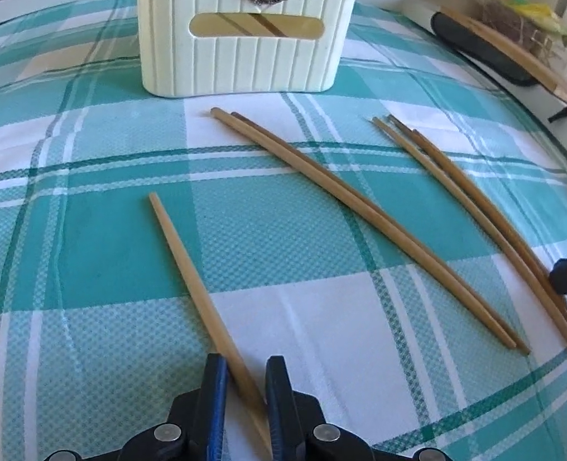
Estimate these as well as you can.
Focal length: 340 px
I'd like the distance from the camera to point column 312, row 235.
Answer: 6.7 in.
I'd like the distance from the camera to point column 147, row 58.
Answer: 8.4 in.
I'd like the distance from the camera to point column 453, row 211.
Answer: 8.2 in.
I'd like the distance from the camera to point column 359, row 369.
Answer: 5.1 in.
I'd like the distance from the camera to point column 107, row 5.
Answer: 17.0 in.
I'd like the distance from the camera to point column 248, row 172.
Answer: 7.6 in.
